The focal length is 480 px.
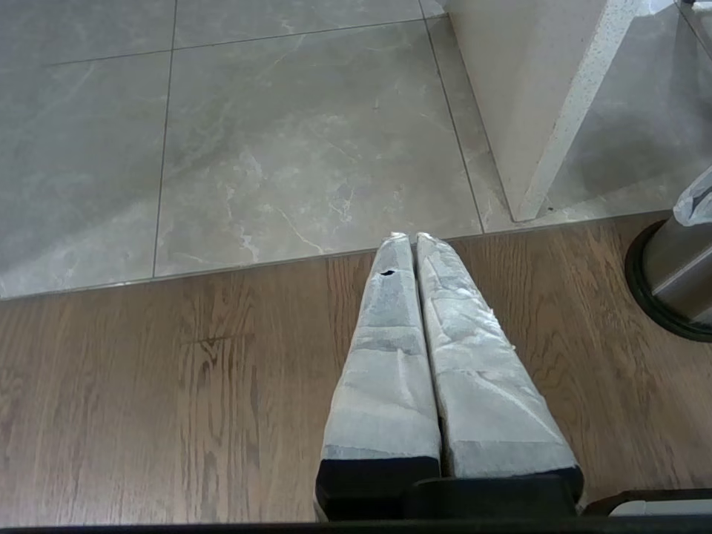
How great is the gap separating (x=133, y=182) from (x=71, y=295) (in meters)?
0.26

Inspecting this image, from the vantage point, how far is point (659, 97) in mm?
1009

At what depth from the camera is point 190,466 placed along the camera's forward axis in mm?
732

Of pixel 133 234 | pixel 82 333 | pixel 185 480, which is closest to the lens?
pixel 185 480

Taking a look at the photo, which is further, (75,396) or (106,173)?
(106,173)

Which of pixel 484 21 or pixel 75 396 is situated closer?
pixel 75 396

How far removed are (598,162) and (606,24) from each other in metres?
0.47

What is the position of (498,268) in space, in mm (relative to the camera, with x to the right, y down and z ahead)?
(253, 3, 852)

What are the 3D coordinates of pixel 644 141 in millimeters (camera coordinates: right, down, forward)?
(585, -254, 960)

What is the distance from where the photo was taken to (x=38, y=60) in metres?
1.16

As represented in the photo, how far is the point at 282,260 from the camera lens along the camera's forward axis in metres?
0.88

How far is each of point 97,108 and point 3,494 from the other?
0.78 meters

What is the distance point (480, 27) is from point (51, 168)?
35.88 inches

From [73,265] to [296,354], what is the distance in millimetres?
458

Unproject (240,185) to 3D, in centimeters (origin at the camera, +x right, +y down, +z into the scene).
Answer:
(-22.9, -16.1, 96.5)

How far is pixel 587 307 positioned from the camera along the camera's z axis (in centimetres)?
81.0

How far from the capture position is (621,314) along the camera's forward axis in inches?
31.52

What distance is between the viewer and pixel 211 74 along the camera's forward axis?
111.5 centimetres

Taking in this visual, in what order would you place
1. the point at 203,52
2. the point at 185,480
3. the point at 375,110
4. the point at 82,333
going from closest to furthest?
the point at 185,480
the point at 82,333
the point at 375,110
the point at 203,52

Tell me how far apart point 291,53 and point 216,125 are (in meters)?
0.26

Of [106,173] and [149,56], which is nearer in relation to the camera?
[106,173]

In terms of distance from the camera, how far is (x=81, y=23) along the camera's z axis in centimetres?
122.2

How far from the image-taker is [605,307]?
808 mm
